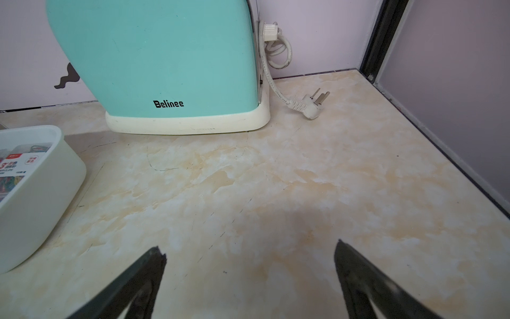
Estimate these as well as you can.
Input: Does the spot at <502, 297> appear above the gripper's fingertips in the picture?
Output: No
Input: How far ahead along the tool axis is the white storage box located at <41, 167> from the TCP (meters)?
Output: 0.104 meters
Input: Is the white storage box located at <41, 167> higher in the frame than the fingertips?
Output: Yes
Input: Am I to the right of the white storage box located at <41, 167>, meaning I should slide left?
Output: Yes
